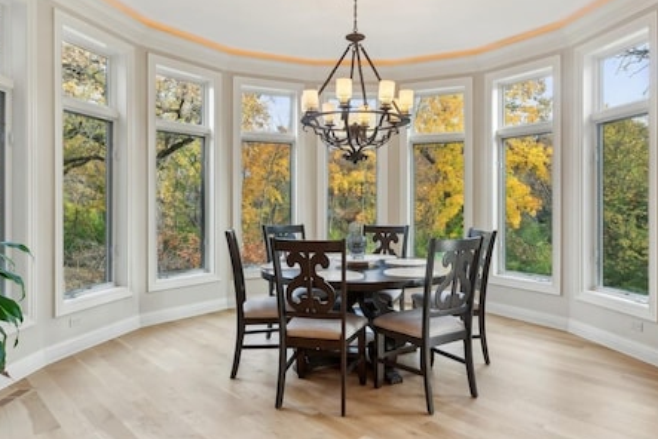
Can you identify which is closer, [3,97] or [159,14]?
[3,97]

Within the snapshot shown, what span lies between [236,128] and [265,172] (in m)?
0.58

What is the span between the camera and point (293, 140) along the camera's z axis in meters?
5.45

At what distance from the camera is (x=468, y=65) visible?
4.89m

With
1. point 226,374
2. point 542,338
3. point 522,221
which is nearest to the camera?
point 226,374

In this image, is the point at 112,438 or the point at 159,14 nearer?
the point at 112,438

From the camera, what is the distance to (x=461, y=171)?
16.5 feet

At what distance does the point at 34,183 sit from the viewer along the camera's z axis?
344cm

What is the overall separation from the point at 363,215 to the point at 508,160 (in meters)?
1.74

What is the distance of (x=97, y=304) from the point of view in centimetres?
408

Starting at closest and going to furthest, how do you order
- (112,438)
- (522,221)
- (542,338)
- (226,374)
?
(112,438) < (226,374) < (542,338) < (522,221)

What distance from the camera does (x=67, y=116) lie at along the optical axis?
3.92 meters

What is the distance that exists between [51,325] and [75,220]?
2.74 feet

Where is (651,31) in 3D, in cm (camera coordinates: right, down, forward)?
(234, -136, 319)

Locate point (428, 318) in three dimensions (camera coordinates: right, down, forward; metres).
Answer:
(0.58, 0.57, 2.71)

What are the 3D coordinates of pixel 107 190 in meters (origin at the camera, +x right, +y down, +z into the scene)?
(-1.93, -0.26, 4.35)

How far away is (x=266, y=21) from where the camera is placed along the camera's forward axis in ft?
13.7

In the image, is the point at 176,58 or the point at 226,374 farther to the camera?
the point at 176,58

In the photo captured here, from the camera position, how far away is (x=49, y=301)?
12.0 feet

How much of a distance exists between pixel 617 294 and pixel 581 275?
1.14 feet

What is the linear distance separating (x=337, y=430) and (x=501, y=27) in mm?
3666

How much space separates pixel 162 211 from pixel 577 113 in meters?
4.01

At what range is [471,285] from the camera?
113 inches
